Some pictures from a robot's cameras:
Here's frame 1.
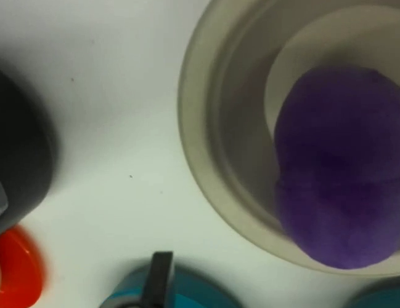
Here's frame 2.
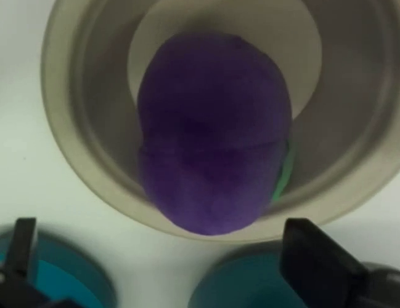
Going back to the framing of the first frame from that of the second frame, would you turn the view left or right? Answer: Left
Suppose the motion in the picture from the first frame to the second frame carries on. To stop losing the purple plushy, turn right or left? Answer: Left
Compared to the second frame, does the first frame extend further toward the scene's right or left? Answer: Left
